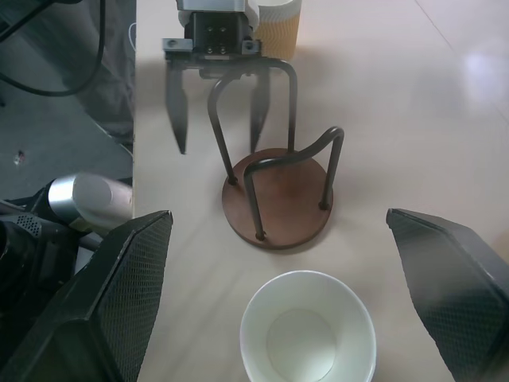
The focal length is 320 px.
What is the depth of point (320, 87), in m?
0.368
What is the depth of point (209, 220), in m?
0.299
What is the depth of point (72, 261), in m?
0.422
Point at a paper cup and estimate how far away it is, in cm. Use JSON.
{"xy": [308, 332], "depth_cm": 24.3}
